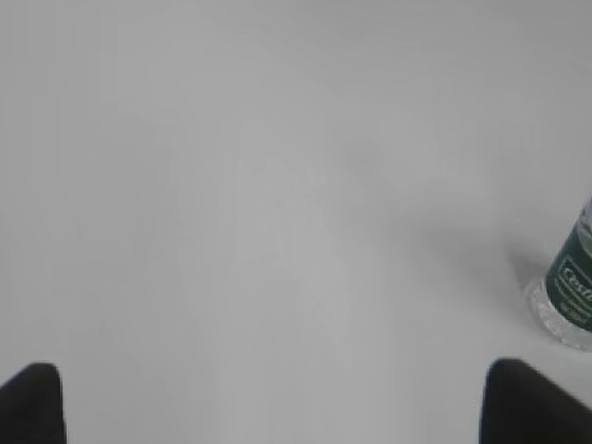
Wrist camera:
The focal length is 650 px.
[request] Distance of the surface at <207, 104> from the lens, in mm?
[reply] 562 millimeters.
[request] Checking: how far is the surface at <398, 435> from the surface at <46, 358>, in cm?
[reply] 20.9 centimeters.
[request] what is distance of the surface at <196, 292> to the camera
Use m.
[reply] 0.425 meters.
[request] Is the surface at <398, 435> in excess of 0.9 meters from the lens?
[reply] No.
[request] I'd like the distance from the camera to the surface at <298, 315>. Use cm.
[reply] 41.9 centimeters.
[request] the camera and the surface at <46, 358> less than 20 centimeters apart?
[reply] No.
